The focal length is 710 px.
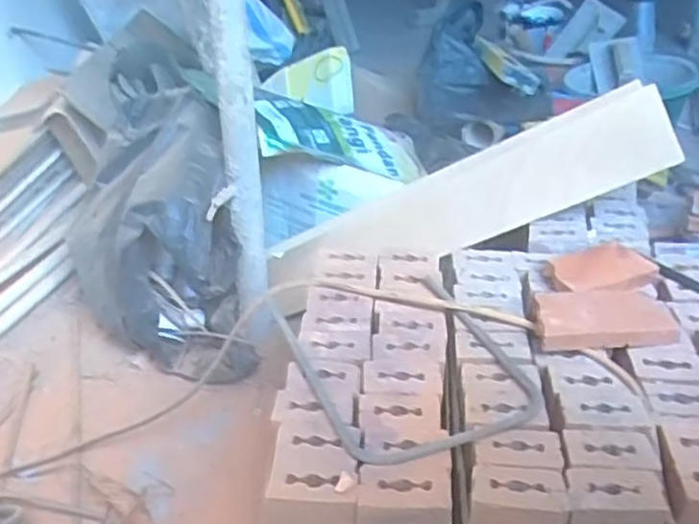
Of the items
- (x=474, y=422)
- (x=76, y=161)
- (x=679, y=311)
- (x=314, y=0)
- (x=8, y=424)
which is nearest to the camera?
(x=474, y=422)

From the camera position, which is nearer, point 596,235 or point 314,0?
point 596,235

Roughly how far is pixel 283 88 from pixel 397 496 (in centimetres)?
95.5

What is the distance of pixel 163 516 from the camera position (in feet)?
2.429

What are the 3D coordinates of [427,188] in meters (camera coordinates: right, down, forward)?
(0.102, -0.096, 0.929)

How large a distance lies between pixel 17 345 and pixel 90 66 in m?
0.486

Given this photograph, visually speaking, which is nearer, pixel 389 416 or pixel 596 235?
pixel 389 416

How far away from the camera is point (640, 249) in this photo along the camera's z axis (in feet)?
2.537

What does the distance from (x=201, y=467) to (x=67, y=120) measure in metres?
0.680

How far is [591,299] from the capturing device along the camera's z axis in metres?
0.655

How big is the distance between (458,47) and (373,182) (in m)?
0.518

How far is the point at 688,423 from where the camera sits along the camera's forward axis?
558 mm

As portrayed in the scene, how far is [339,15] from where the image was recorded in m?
2.465

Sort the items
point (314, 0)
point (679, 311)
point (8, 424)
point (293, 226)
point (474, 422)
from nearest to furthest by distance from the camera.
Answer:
point (474, 422) < point (679, 311) < point (8, 424) < point (293, 226) < point (314, 0)

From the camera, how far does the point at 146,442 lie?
81.3 cm

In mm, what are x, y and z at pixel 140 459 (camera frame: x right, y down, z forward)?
(-233, 220, 793)

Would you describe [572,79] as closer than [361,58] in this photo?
Yes

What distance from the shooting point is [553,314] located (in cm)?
62.8

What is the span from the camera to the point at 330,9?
8.004 feet

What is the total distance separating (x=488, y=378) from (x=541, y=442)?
7.8 centimetres

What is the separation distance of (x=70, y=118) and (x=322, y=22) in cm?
150.0

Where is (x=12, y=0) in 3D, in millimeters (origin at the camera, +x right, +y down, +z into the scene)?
(-606, -470, 1276)

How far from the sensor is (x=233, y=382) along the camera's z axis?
3.009ft
